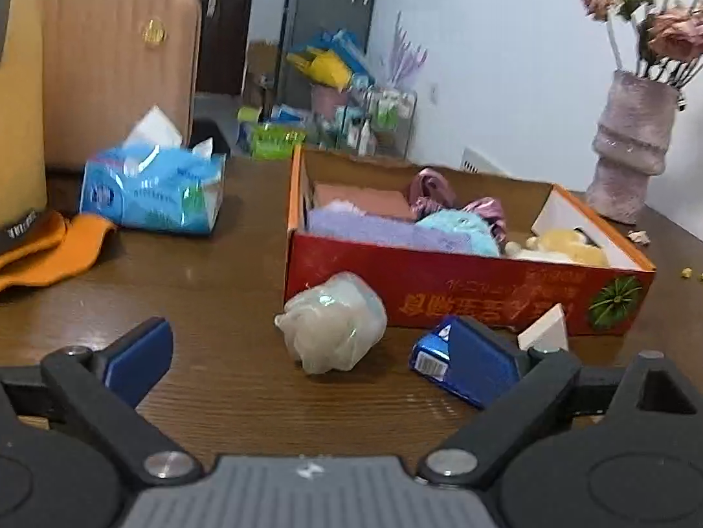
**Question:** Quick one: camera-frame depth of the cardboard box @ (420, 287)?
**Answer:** It's roughly 347 mm from the lens.

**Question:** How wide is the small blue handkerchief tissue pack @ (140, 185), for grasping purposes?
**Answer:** Close to 81 mm.

